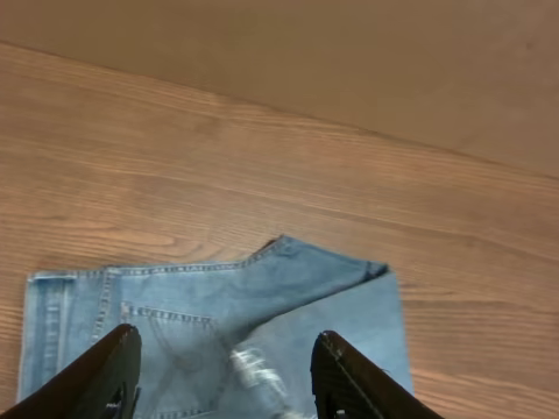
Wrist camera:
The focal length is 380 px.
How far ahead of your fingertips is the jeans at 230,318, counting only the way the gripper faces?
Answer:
Roughly 32.1 centimeters.
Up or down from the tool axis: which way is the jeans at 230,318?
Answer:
Down.
